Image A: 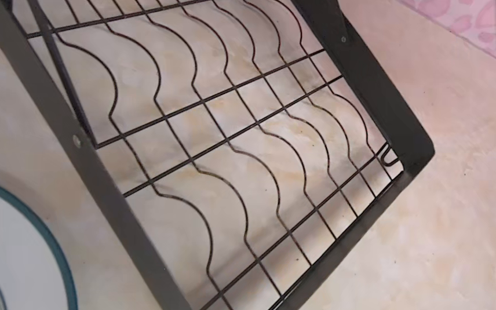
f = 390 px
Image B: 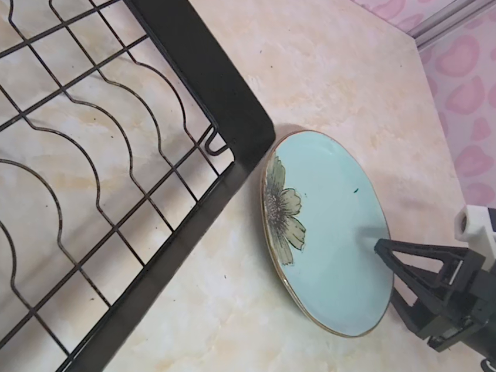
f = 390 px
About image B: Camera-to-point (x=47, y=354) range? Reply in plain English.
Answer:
The distance from the camera to point (x=47, y=354) is 214 mm.
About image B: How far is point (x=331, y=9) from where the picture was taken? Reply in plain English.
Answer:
The estimated depth of point (x=331, y=9) from the camera is 632 mm.
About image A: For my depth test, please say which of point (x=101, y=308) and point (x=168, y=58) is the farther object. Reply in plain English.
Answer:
Between point (x=168, y=58) and point (x=101, y=308), the one that lies farther from the camera is point (x=168, y=58).
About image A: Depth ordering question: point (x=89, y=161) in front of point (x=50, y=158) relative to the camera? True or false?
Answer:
True
